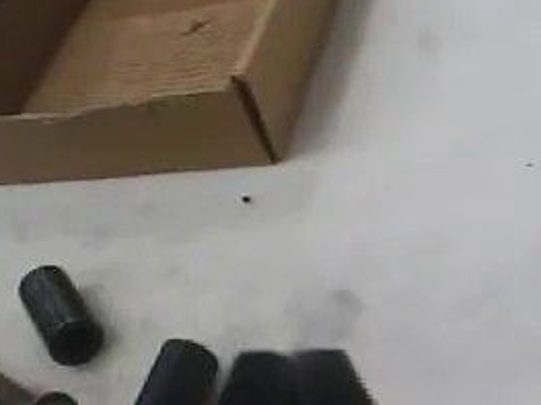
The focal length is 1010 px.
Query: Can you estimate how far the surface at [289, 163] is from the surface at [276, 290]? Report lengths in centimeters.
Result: That's roughly 5.9 cm.
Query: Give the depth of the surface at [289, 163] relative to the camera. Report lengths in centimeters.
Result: The camera is 35.7 cm from the surface at [289, 163].
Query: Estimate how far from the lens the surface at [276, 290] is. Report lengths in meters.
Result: Approximately 0.315 m.
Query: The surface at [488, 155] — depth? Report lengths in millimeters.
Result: That's 327 mm.
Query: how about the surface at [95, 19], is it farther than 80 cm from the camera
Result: no
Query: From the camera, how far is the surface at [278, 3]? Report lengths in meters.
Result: Depth: 0.369 m.
